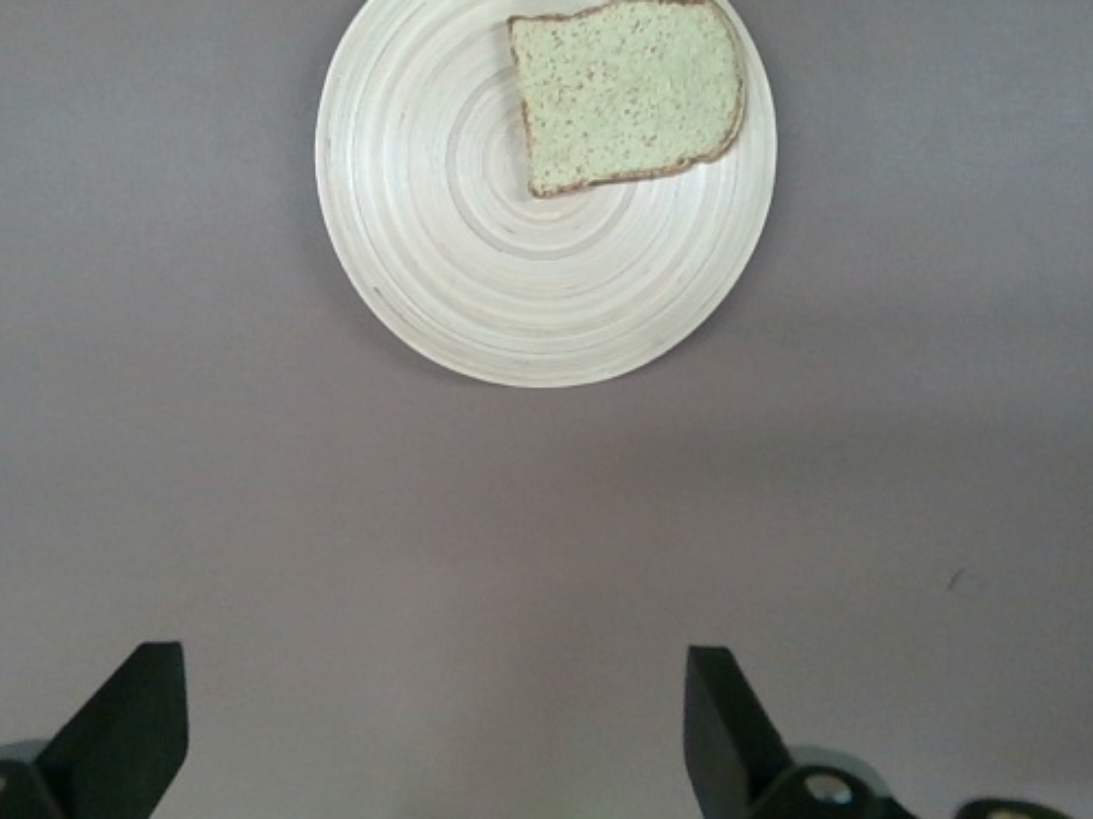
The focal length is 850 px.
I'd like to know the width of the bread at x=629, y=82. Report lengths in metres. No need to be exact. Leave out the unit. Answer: 0.14
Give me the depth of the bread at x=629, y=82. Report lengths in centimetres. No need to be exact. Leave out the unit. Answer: 55
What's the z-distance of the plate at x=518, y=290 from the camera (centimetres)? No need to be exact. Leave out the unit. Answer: 60
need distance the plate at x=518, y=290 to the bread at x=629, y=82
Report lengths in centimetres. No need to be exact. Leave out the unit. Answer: 16
